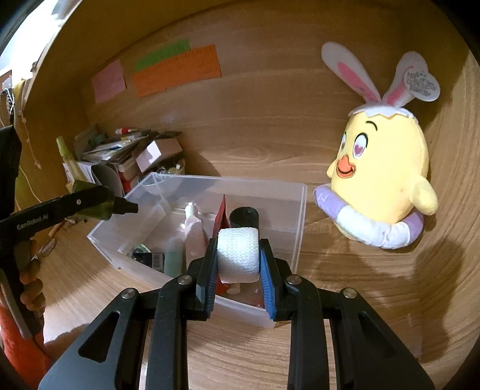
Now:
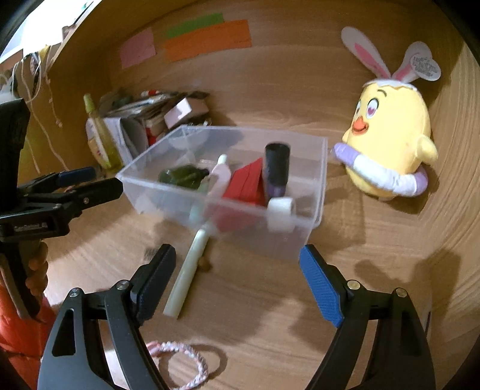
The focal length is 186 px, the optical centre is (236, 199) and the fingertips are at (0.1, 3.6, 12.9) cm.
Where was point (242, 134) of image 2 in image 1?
[213, 183]
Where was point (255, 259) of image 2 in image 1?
[229, 326]
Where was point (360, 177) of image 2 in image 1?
[345, 231]
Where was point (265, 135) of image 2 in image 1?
[238, 184]
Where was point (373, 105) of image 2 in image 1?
[360, 142]
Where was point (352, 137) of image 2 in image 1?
[336, 180]
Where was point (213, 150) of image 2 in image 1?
[187, 194]
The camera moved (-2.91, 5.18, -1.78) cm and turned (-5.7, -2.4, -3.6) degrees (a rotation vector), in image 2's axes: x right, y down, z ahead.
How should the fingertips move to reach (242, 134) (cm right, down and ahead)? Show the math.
Match in image 1: (213, 183)
Lens distortion: too large to triangulate
Depth ~ 28.1 cm
Right of the camera ~ 0.9 cm
Down from the camera ~ -10.2 cm
Offset = (right, down, depth) - fingertips = (0.9, -10.2, 28.1) - (0.1, 3.6, 12.9) = (0.8, -13.8, 15.2) cm
Would closing now pinch that exact spot? no
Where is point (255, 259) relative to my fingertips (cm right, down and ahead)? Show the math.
Match in image 1: (229, 326)
Lens distortion: too large to triangulate
Depth ~ 19.6 cm
Right of the camera ~ 2.1 cm
Down from the camera ~ 6.7 cm
Offset = (right, down, depth) - fingertips = (2.1, 6.7, 19.6) - (0.1, 3.6, 12.9) = (2.0, 3.1, 6.7) cm
Would closing now pinch that exact spot? no
